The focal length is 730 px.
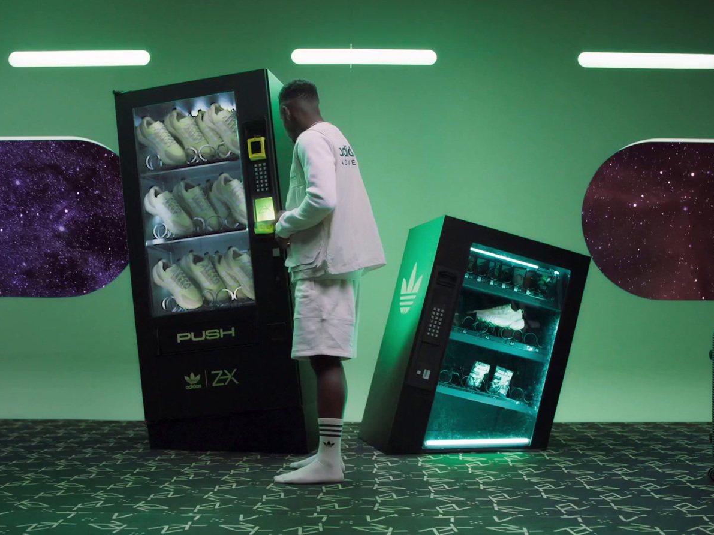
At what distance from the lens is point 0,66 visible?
5653 millimetres

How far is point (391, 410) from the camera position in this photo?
4.03m

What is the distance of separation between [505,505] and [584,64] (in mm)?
3909

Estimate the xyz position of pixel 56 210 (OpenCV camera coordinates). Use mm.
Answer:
(-2302, -437, 5614)

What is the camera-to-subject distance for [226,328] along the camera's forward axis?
4.12 meters

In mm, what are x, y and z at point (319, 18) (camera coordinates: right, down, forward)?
(-291, -1920, 5620)

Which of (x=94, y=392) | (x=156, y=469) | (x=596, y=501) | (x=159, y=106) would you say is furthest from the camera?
(x=94, y=392)

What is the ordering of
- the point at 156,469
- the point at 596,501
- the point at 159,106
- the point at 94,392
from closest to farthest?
the point at 596,501 < the point at 156,469 < the point at 159,106 < the point at 94,392

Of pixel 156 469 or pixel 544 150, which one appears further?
pixel 544 150

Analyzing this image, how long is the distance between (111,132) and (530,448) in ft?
12.6

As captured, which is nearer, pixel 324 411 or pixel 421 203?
pixel 324 411

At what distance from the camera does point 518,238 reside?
4129 millimetres

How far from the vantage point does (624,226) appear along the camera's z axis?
18.4 feet

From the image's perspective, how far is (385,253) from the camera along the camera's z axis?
5623 mm

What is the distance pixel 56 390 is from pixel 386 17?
3.81 metres

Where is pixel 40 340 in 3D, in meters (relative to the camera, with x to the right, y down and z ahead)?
(-2.41, 0.56, 5.58)

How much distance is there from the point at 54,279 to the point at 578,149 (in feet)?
13.6

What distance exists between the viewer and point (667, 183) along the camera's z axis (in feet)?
18.5

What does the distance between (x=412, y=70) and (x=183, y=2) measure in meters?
1.84

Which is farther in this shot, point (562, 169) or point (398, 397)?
point (562, 169)

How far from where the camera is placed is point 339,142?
136 inches

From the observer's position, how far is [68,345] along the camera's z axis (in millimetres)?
5570

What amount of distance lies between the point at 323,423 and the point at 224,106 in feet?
6.52
